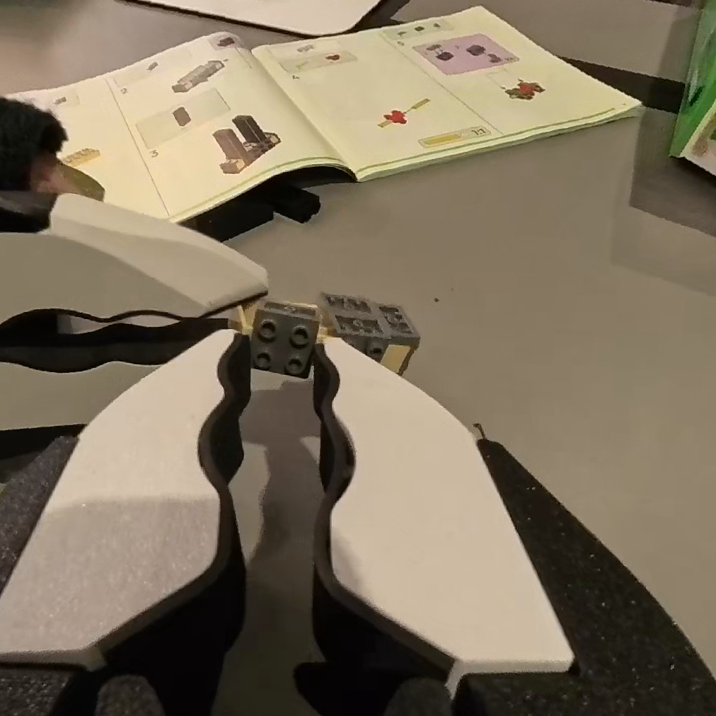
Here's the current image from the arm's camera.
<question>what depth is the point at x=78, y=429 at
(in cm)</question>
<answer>15.7</answer>
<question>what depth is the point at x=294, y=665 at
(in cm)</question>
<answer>16.3</answer>
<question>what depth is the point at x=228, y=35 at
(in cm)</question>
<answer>39.9</answer>
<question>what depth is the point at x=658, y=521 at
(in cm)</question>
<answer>21.0</answer>
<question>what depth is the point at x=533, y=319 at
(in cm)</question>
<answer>26.9</answer>
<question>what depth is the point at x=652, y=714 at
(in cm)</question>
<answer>6.1</answer>
